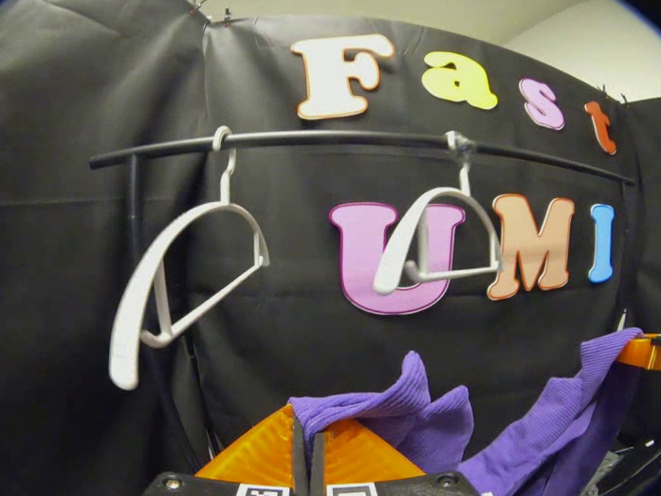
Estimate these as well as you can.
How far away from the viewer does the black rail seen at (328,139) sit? 28.6 centimeters
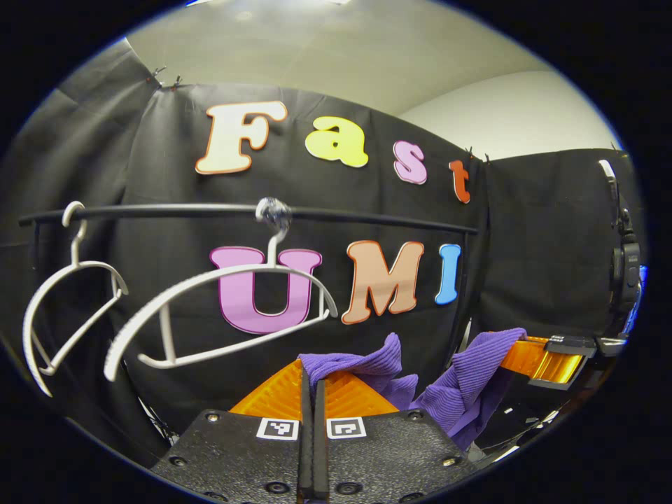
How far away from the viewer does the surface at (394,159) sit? 75.9 centimeters
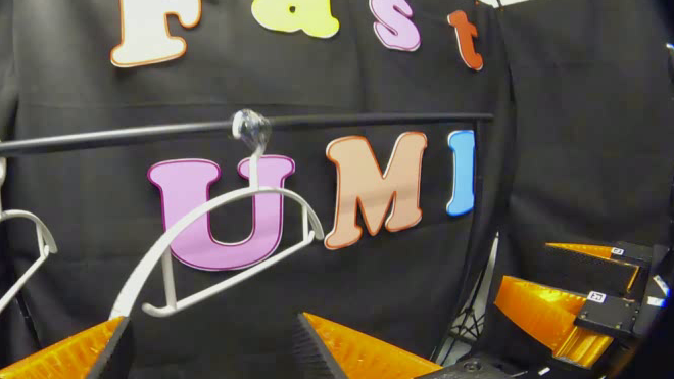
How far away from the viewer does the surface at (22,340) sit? 37.6 centimeters
